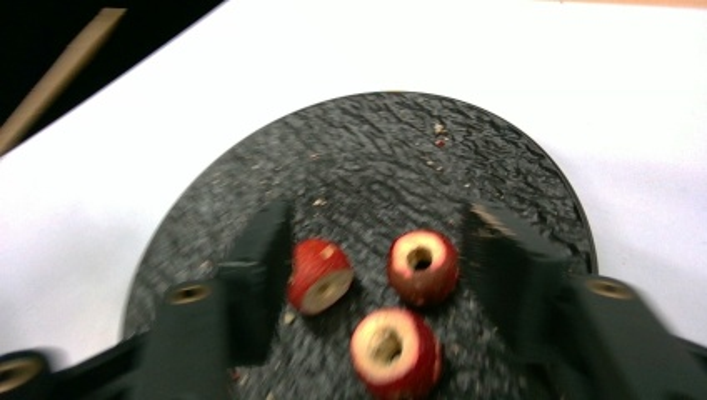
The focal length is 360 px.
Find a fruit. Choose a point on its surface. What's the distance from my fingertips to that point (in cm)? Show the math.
Where the fingertips would meet: at (381, 227), depth ~ 11.2 cm
Fruit: at (396, 349), depth ~ 12.2 cm
Ahead = object depth - fingertip depth = 12.2 - 11.2 = 1.0 cm
Right of the fingertips ~ 0.6 cm
Down from the fingertips ~ 4.2 cm
Distance = sqrt(ahead**2 + right**2 + down**2) = sqrt(1.0**2 + 0.6**2 + 4.2**2) = 4.4 cm
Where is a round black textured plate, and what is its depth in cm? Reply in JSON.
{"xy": [379, 159], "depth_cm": 19.9}
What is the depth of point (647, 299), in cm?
13.3
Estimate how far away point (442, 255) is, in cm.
13.8
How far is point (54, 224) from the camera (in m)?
0.281
